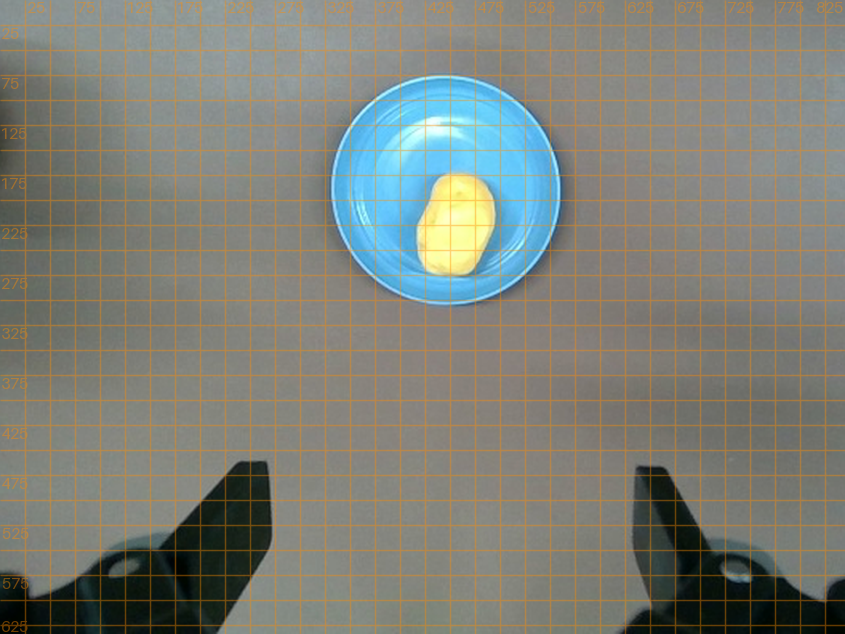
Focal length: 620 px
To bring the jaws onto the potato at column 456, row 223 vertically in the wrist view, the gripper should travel 43 millimetres up.
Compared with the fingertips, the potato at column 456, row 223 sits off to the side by 20 millimetres to the left.
